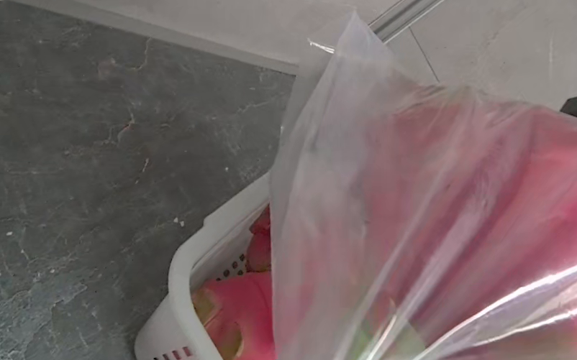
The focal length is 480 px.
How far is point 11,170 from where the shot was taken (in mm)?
360

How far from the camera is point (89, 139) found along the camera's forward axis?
0.43 metres

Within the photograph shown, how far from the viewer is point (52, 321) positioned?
337mm

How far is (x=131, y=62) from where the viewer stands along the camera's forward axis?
20.16 inches

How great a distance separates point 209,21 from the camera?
0.64 m

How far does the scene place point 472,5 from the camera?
81.5cm

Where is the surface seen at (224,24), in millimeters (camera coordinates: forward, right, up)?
(667, -89, 207)

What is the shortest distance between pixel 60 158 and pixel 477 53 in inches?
27.30

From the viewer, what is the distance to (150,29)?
1.853ft

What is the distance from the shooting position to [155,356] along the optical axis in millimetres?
343

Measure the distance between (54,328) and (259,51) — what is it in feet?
1.76

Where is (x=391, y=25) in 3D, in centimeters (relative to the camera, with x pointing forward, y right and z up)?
(86.6, 19.1, 27.0)

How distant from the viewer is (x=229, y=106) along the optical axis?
62.0cm

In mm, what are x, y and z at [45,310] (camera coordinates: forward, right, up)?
(337, -163, -80)
